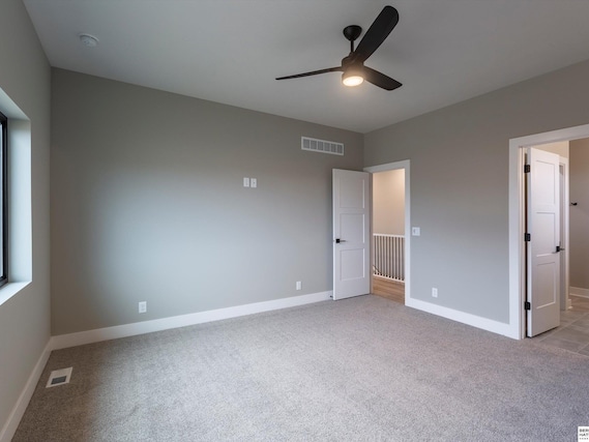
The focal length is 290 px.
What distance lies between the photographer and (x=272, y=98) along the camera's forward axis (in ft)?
12.2

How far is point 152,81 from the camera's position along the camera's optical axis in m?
3.32

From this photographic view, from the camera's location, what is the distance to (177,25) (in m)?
2.34

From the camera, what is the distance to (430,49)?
2551mm

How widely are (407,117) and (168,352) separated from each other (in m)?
4.33

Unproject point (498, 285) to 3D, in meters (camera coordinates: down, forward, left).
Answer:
(0.75, 3.34, -2.39)

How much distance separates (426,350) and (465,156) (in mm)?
2416

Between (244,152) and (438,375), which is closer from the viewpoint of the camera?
(438,375)

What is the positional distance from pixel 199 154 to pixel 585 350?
4.76 meters

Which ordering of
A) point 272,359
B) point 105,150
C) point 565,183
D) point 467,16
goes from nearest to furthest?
1. point 467,16
2. point 272,359
3. point 105,150
4. point 565,183

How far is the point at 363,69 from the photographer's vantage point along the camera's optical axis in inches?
88.4

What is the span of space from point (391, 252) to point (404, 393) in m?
4.47

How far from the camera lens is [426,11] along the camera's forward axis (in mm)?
2086

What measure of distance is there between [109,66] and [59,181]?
1.26 m

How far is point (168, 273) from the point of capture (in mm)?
3573

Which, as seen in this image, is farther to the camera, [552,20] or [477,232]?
[477,232]

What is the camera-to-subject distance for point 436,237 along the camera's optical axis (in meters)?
4.04

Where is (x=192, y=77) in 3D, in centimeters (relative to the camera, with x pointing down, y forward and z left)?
(-154, 319, 109)

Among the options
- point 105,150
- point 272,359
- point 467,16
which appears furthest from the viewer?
point 105,150

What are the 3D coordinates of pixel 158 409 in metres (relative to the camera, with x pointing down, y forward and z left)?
(1.32, 2.10, 0.94)

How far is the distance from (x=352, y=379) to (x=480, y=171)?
2.86 metres

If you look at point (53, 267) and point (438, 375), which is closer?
point (438, 375)

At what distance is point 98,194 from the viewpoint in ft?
10.6
